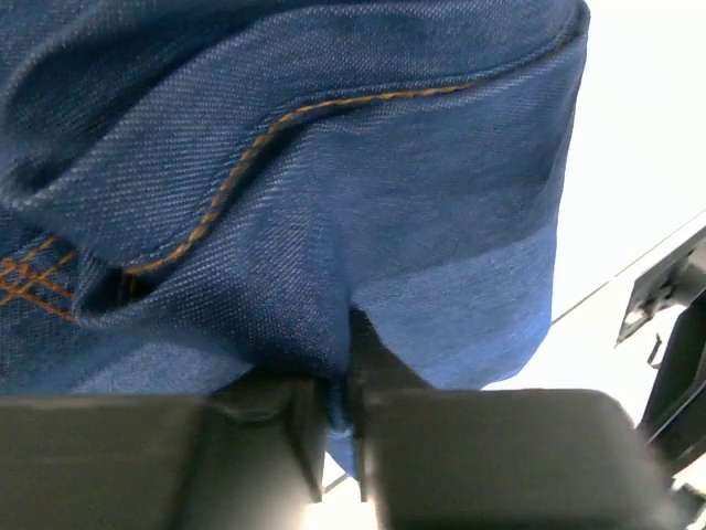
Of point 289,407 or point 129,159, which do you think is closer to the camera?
point 289,407

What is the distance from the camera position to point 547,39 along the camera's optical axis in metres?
0.12

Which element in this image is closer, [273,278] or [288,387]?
[288,387]

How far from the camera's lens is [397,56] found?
4.39 inches

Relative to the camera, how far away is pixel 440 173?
0.447ft

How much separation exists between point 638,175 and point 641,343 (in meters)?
0.32

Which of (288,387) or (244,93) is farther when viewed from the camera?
(244,93)

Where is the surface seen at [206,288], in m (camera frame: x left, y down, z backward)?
(0.035, 0.004, -0.101)

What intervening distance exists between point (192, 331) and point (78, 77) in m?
0.06

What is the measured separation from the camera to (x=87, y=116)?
95 millimetres

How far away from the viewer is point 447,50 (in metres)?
0.12

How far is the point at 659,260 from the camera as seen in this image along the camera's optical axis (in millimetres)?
444

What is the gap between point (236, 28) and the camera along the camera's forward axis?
0.326 ft

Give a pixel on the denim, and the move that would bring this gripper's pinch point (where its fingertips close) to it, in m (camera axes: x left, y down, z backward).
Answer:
(331, 331), offset (0.001, -0.001, 0.037)

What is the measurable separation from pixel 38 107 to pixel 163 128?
26 millimetres

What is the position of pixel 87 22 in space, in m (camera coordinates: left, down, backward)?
(0.056, -0.052, -0.090)

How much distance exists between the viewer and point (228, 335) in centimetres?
10.4

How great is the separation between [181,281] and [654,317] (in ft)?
1.90
